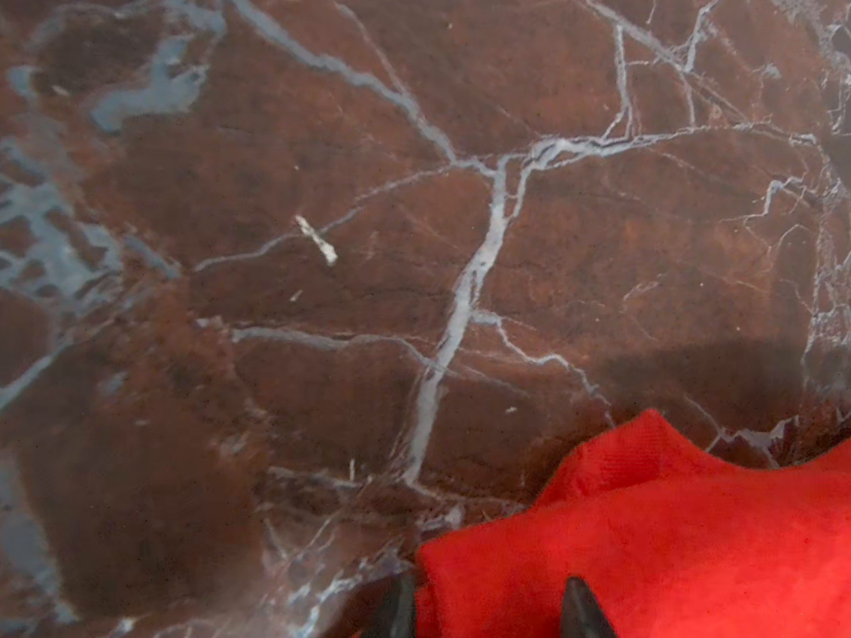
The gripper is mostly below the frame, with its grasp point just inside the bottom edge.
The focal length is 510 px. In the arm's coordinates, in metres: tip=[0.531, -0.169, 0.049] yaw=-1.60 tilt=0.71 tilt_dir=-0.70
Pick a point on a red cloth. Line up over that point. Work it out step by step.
Red cloth: pixel (788, 589)
Where the gripper would land: (484, 611)
Offset right in the image ≈ 0.085 m
Offset up in the image ≈ -0.012 m (measured parallel to the ground, though from here the point appears above the landing spot)
Image right, in the arm's axes = (cos(yaw), sin(yaw)) = (cos(-1.60), sin(-1.60)) = (-0.029, -1.000)
Image up, in the arm's axes = (-sin(yaw), cos(yaw)) = (1.000, -0.029)
Move = offset right × image right + offset up × image up = 0.085 × (-0.029, -1.000) + (-0.012) × (1.000, -0.029) = (-0.014, -0.085) m
Target = tip + move = (0.531, -0.169) + (-0.014, -0.085) = (0.517, -0.254) m
Length of the move = √((-0.014)² + (-0.085)²) = 0.086 m
Lined up before moving (within 0.02 m)? 0.086 ≥ 0.02, so no
